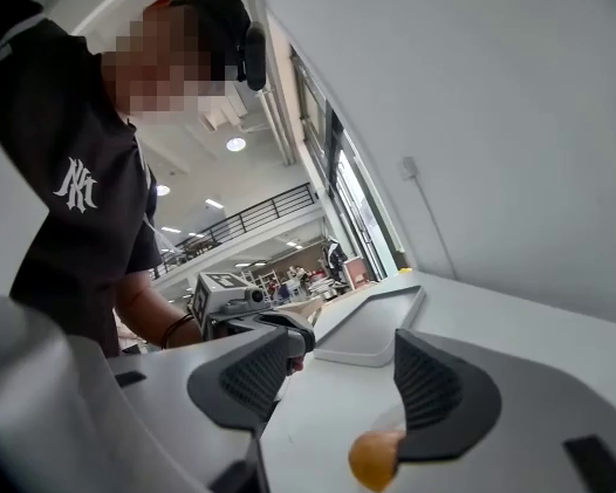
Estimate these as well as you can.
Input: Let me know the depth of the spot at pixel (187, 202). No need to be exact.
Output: 4964 millimeters
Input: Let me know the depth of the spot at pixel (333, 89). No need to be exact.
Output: 1075 millimeters
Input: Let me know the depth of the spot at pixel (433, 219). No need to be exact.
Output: 674 millimeters
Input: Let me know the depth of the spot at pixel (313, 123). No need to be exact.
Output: 3681 millimeters
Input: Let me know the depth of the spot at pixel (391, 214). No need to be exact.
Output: 1029 millimeters
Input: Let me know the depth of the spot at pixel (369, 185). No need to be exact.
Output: 2022 millimeters
